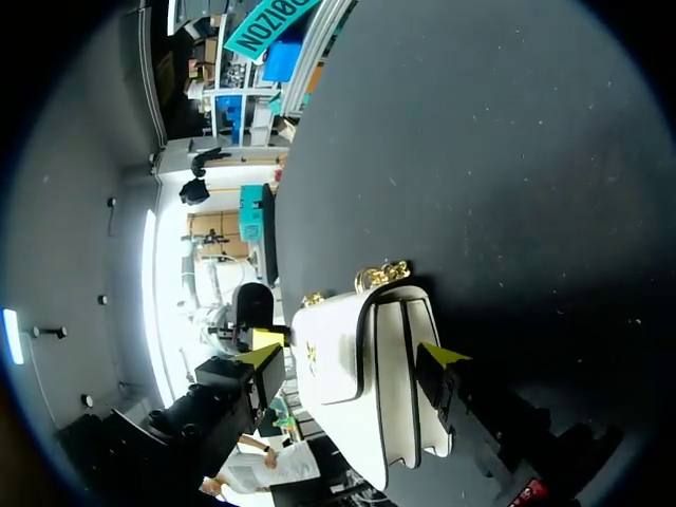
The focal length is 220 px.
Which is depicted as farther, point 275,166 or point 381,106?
point 275,166

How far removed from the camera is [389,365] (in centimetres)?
10.0

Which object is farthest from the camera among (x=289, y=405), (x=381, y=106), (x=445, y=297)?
(x=289, y=405)

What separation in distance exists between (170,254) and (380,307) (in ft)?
11.704

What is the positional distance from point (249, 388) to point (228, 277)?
2.619m

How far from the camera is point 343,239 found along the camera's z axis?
244 mm

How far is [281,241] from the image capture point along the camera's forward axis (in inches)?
25.96

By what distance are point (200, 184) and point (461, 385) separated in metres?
3.298

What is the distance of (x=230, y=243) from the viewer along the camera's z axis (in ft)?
9.309

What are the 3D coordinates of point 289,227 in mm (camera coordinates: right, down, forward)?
(-141, -82, 518)

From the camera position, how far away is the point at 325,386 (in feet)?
0.449

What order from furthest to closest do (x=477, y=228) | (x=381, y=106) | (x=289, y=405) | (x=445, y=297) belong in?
(x=289, y=405), (x=381, y=106), (x=445, y=297), (x=477, y=228)

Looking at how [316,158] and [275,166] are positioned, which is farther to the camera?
[275,166]

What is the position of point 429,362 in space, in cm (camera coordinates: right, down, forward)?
(3.5, 4.4, 8.6)

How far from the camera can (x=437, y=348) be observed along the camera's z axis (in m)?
0.089

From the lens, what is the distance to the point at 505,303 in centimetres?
8.4

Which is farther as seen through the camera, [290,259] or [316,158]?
[290,259]

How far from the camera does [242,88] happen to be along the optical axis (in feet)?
5.991

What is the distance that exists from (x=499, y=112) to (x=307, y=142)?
1.165 ft

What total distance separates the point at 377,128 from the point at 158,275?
3.577 meters

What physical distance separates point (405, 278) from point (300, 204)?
32.5 cm

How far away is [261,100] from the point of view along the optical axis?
221.1 centimetres

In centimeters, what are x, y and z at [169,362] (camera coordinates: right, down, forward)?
(-250.7, 141.1, 212.8)
